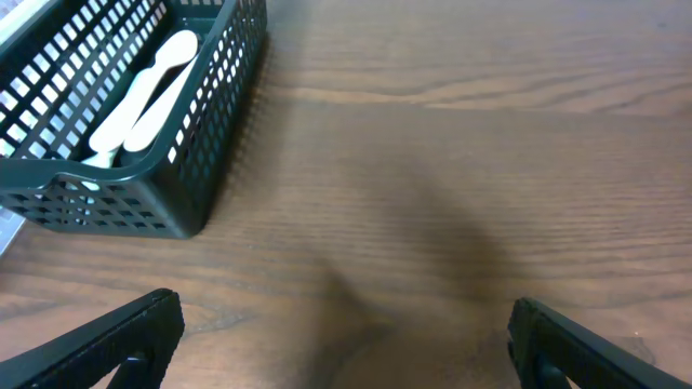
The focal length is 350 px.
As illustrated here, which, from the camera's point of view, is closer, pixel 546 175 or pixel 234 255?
pixel 234 255

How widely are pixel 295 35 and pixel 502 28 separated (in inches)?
8.60

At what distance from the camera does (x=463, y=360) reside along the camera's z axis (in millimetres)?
185

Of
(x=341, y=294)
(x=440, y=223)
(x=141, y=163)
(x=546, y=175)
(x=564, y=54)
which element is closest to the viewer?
(x=141, y=163)

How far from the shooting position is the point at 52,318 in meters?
0.20

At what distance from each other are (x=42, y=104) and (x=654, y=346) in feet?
1.29

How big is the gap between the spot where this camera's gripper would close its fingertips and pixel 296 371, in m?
0.11

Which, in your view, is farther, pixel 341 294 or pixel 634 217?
pixel 634 217

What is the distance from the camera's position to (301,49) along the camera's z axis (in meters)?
0.35

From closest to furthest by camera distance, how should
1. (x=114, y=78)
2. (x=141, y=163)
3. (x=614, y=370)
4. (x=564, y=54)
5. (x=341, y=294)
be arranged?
(x=614, y=370) < (x=141, y=163) < (x=341, y=294) < (x=114, y=78) < (x=564, y=54)

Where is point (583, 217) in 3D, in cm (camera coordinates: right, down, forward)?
(16.2, 1.7, 23.5)

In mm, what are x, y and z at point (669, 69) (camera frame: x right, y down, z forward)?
(306, -116, 326)

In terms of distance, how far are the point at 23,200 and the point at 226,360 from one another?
138 millimetres

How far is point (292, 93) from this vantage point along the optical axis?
311 millimetres

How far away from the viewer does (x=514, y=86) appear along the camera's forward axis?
314 millimetres

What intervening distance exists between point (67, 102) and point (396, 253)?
0.25m

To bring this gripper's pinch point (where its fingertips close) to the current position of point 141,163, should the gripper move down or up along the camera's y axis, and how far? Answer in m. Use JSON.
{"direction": "up", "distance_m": 0.048}

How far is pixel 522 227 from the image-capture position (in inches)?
9.09

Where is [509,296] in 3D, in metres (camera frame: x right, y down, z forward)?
(0.098, 0.061, 0.204)

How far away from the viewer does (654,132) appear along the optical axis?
0.28 metres

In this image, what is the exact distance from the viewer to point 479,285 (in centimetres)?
20.8

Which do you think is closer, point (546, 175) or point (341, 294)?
point (341, 294)

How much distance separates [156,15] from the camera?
343mm

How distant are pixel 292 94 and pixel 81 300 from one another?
0.21 m

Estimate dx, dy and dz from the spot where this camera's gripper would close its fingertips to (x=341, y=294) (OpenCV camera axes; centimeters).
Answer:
(-0.1, 2.5, 11.2)

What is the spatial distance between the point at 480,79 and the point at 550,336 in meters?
0.29

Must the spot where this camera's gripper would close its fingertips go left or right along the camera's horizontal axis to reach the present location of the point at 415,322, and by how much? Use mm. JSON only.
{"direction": "right", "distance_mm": 41}
